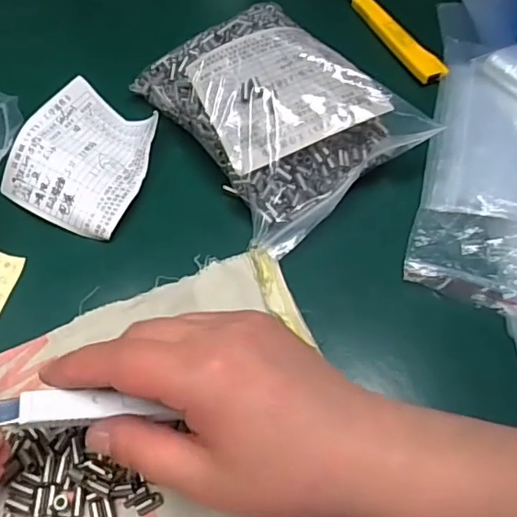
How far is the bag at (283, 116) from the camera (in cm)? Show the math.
Opposite edges: (187, 39), (330, 214)
True size ≈ 15.4 cm
Size in the image = √((330 − 187)² + (214 − 39)²) = 226 px
Focal length ≈ 550 px
Distance = focal length × true size ÷ size in the image = 550 × 15.4 ÷ 226 = 37.5 cm
